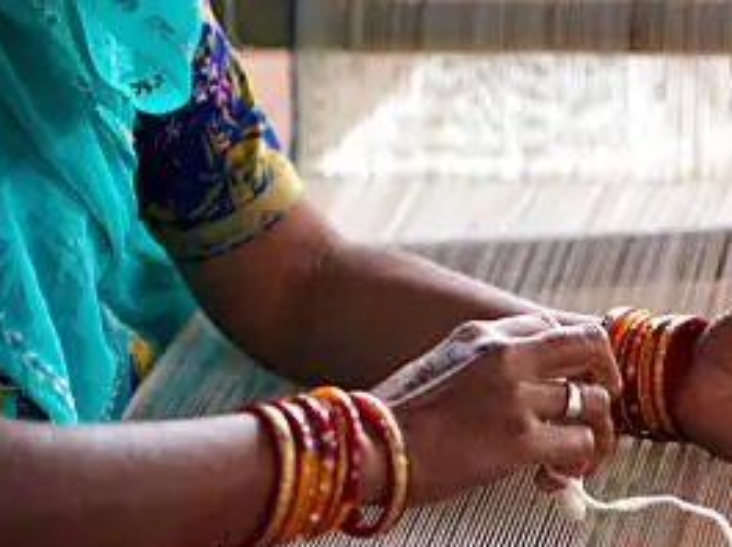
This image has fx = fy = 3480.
Give me the direct distance from the white yarn at (633,504) to the orange bangle at (396,468). Measure in feet. Leave out the unit.
=> 0.6
Please report the distance between the lens and the spot at (694,512). Measure in feet. Leave out the unit.
=> 5.8
how far away is the spot at (158,64) from the spot at (363,84)
Measure in feet. Leave out the unit.
=> 1.3
Estimate the camera's range to the white yarn at (633,504). Measure in feet. Leave out the unit.
=> 5.8
What distance separates the spot at (694,512) from the spot at (711,125)? Measure in feet. Leave out the unit.
=> 1.4
between the orange bangle at (396,468) and the spot at (711,125) which is further from camera
=> spot at (711,125)
Estimate depth: the spot at (158,64). Measure in feet. Leave out the unit.
=> 5.8
I want to know how far the spot at (363,84) is from the camera. Measure in feet. Leave out the unit.
=> 7.0
